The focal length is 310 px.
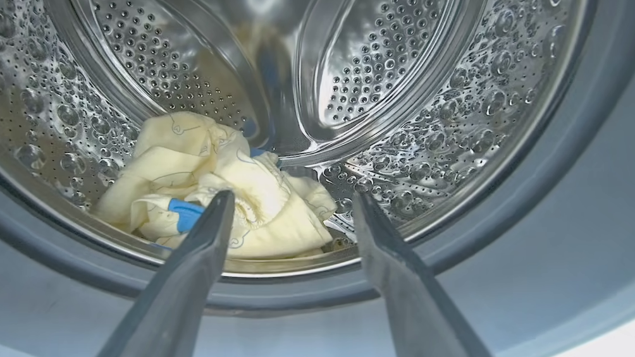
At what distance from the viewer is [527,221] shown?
161mm

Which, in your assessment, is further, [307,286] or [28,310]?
[307,286]

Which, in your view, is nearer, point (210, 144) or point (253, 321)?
point (253, 321)

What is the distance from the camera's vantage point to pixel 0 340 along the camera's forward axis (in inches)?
5.20

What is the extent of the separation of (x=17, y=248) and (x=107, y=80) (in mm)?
260

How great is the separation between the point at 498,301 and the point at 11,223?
9.97 inches

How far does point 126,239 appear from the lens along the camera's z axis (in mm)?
225

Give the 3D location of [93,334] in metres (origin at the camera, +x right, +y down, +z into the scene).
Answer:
(-0.124, 0.087, 0.167)

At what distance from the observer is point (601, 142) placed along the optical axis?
13.3 centimetres

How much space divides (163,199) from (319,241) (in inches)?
5.92

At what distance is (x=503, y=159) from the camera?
0.589 ft

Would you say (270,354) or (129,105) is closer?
(270,354)

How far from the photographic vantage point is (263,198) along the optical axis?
0.929 feet

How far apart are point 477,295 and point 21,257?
0.240m

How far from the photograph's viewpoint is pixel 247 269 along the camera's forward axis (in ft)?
0.846

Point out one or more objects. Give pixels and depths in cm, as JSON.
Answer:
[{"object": "clothes", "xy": [268, 219], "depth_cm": 28.3}]

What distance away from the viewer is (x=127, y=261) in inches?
8.31

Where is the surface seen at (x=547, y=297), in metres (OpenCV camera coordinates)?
(0.096, 0.050, 0.138)
